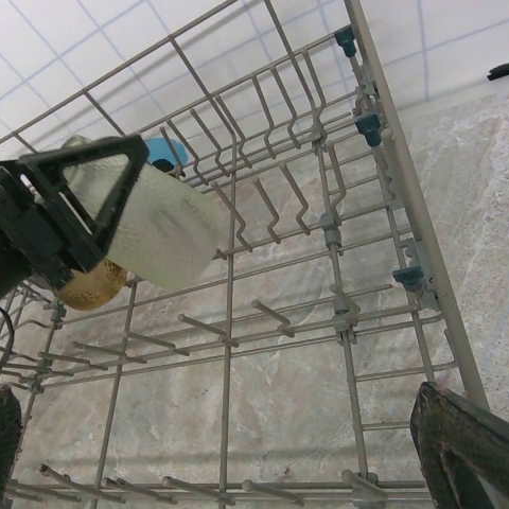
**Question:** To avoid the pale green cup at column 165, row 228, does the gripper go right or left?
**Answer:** Right.

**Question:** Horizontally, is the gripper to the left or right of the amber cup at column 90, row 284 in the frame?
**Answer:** Right.

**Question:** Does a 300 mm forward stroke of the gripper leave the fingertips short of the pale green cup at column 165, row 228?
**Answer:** No.

